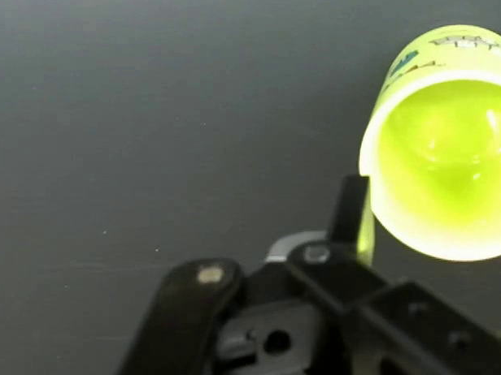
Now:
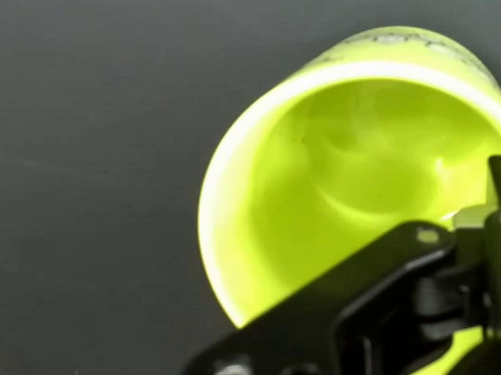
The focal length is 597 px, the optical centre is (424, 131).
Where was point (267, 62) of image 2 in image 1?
[339, 161]
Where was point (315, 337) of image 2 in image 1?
on the gripper
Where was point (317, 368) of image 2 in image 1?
on the gripper
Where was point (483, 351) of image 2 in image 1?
on the gripper
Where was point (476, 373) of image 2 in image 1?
on the gripper
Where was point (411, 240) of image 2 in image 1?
on the gripper
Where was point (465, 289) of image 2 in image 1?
on the gripper
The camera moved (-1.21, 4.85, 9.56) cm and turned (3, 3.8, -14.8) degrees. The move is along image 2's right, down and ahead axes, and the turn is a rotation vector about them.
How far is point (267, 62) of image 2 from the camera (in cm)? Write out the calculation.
Same point in image 1: (339, 161)
Lens distortion: small
Corrected for the turn = (339, 161) rotated by (-3, -3.8, 14.8) degrees = (289, 164)
Parallax in y = 164 - 62 = 102 px
Pixels from centre = 164 - 131 = 33 px
Depth = (focal length × move down - pixels from centre × move ahead) / parallax = (597 × 4.85 - 33 × 9.56) / 102 = (2895.45 - 315.48) / 102 = 2579.97 / 102 = 25.3 cm
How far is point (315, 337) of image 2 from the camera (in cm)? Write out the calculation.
Same point in image 1: it moves with the camera, so can't triangulate
Estimated depth ≈ 9.2 cm
